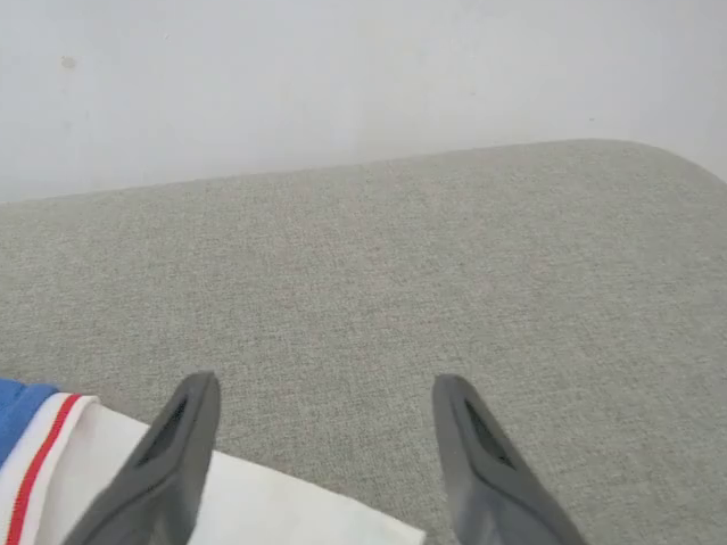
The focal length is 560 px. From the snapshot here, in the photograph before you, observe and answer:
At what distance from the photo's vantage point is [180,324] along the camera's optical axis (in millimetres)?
235

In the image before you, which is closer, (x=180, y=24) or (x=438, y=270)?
(x=438, y=270)

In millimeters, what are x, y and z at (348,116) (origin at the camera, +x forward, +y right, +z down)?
(478, -13, -125)

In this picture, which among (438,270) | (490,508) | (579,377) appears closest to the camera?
(490,508)

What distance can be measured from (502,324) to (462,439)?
0.159 m

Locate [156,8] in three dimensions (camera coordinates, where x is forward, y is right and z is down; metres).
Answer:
(0.407, -0.144, -0.181)

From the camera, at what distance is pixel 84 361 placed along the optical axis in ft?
0.705

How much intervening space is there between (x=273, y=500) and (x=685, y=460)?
0.461 feet

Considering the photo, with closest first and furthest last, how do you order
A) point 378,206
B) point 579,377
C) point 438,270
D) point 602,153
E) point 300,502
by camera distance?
point 300,502 < point 579,377 < point 438,270 < point 378,206 < point 602,153

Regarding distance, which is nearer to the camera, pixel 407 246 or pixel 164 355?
pixel 164 355

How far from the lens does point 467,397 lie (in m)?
0.098

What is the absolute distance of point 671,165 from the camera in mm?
372

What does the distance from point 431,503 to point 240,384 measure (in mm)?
84

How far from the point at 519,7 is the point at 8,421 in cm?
43.7

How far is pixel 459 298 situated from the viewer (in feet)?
0.834

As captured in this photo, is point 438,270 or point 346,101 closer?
point 438,270

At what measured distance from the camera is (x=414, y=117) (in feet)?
1.603

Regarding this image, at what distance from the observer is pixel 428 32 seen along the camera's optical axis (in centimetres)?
45.2

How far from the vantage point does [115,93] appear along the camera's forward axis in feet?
1.421

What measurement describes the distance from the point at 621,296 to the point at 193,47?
1.115 ft

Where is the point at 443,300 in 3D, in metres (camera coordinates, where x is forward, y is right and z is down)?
(0.253, 0.035, 0.013)

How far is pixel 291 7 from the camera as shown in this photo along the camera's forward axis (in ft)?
1.390

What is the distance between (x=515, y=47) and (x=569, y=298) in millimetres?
283
